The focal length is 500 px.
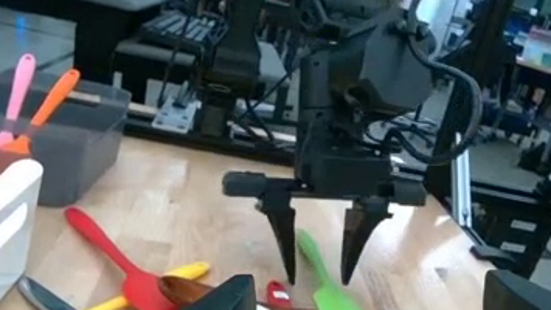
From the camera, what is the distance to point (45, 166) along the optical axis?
476mm

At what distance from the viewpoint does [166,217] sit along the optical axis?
1.710ft

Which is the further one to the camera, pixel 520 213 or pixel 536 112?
pixel 536 112

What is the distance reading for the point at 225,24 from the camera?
690 millimetres

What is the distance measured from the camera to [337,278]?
0.469 m

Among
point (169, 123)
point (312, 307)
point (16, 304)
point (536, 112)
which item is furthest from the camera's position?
point (536, 112)

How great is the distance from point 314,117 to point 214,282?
16.3 centimetres

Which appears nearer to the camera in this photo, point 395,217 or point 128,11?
point 395,217

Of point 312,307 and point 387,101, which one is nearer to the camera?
point 387,101

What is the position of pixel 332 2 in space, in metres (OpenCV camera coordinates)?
(0.048, -0.125, 0.423)

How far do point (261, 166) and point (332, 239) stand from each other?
0.214 meters

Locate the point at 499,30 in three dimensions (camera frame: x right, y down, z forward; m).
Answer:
(0.318, -0.178, 0.706)

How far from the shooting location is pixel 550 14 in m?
4.772

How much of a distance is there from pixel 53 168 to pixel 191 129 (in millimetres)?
296

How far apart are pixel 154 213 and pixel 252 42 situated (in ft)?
0.954

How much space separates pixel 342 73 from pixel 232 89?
37.8cm

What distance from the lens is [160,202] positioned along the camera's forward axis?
0.551 metres

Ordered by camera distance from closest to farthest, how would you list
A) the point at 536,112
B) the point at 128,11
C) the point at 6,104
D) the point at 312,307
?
the point at 312,307 → the point at 6,104 → the point at 128,11 → the point at 536,112

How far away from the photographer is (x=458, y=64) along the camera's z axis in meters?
0.726

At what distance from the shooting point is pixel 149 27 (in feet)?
3.679

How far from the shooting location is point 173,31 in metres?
1.112

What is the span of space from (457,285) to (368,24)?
0.937 feet

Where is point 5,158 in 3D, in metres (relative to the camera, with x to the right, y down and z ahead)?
(-0.238, 0.005, 0.467)
